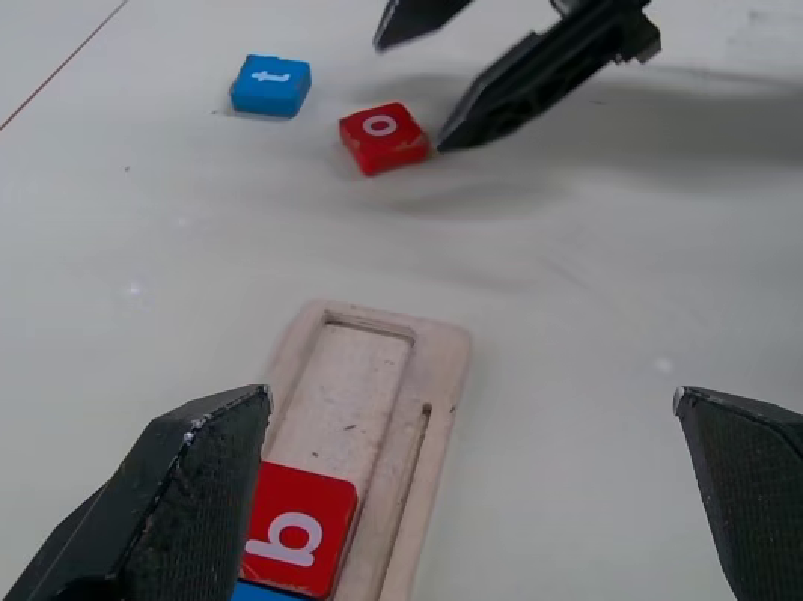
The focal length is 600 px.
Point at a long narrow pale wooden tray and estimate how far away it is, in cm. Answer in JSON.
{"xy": [365, 383], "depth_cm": 18.5}
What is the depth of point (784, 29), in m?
0.32
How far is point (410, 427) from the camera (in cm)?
17.4
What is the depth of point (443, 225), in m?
0.23
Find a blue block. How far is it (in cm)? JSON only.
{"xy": [271, 86], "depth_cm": 26.2}
